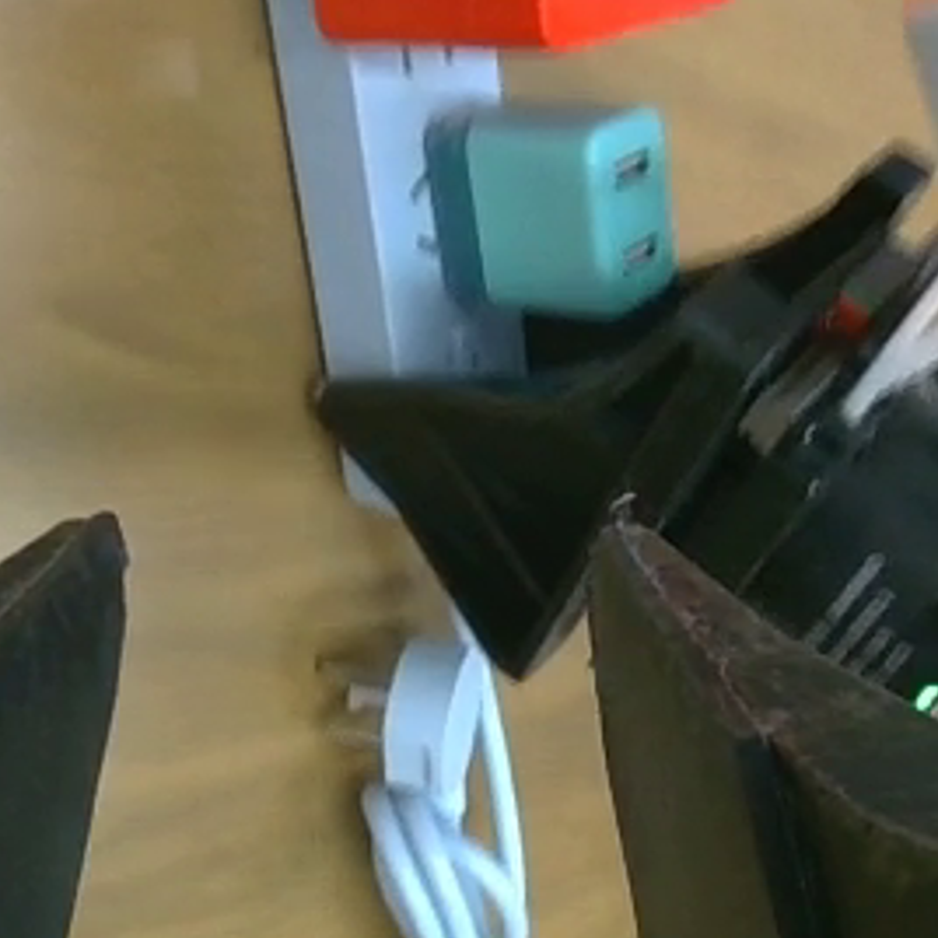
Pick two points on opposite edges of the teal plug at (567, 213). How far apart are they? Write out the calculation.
Actual size ≈ 4.9 cm
Edge pixels: (435, 213), (670, 213)
Size in the image = 670 − 435 = 235 px
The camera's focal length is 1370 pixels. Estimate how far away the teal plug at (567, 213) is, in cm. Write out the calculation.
Distance from the camera = focal length × actual size / size in the image = 1370 × 4.9 / 235 = 28.6 cm
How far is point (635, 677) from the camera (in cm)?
12.3
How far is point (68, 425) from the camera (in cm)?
27.7
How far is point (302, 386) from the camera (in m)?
0.319
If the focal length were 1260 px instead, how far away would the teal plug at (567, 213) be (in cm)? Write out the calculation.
Distance from the camera = focal length × actual size / size in the image = 1260 × 4.9 / 235 = 26.3 cm
